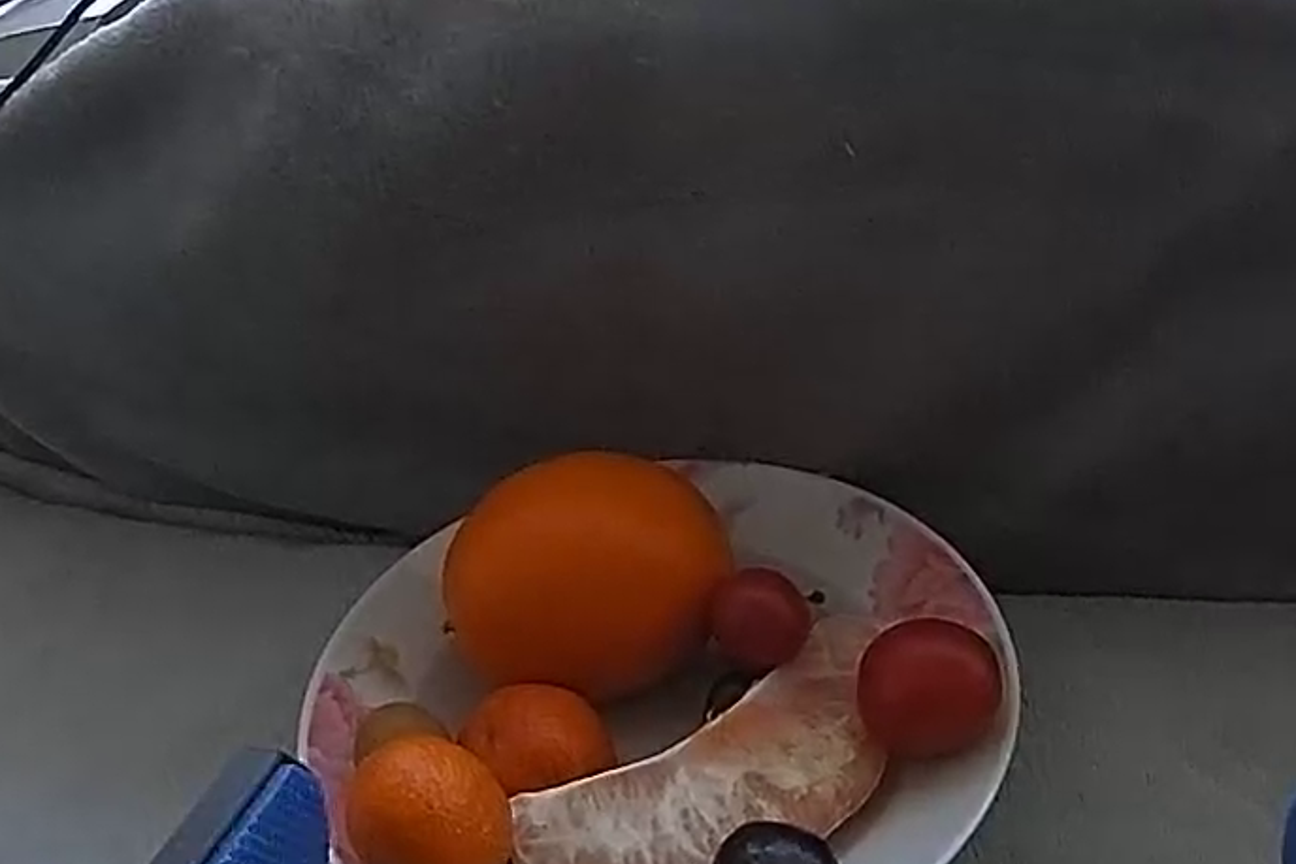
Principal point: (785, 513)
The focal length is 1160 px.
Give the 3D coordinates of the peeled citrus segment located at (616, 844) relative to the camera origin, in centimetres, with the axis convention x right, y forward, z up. -3.9, 23.8, -8.7
